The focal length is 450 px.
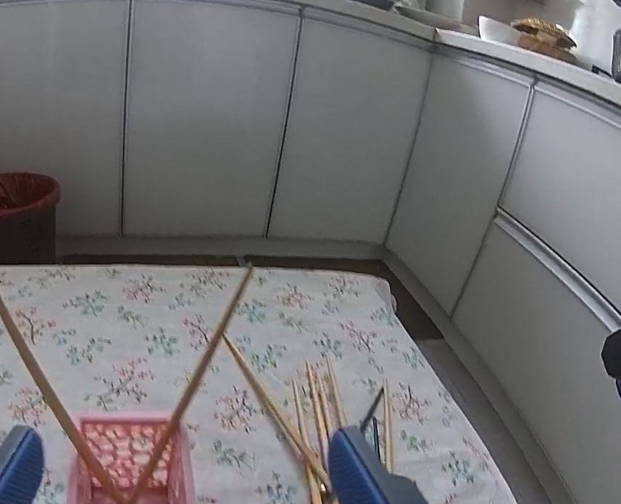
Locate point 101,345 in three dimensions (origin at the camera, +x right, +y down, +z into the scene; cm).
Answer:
(-22.1, 9.8, 43.0)

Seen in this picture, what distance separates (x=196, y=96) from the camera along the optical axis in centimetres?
99.2

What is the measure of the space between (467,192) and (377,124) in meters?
0.310

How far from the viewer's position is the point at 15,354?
38.0 cm

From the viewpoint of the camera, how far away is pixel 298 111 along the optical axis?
110.8 centimetres

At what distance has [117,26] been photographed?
0.839 metres

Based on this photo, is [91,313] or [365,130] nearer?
[91,313]

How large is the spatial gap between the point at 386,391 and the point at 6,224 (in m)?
0.699

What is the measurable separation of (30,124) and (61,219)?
0.267 m

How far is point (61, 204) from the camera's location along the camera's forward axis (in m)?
0.986

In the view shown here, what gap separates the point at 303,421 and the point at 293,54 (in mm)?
893

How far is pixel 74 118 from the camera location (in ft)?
2.951

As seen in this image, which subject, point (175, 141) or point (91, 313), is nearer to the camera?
point (91, 313)

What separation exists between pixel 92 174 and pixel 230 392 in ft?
2.571

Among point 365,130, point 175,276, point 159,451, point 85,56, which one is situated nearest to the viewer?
point 159,451

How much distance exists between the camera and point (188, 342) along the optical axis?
47.5 cm

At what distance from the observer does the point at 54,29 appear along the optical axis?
782mm

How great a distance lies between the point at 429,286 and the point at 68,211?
3.228 feet

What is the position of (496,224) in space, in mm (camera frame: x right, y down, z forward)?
(444, -75, 994)

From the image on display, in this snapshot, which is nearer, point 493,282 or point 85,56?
point 85,56

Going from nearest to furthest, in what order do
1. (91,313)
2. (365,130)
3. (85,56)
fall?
(91,313) → (85,56) → (365,130)

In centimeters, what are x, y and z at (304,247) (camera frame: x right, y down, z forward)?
(-1.7, -1.4, 133.3)

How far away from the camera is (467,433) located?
46.9 cm
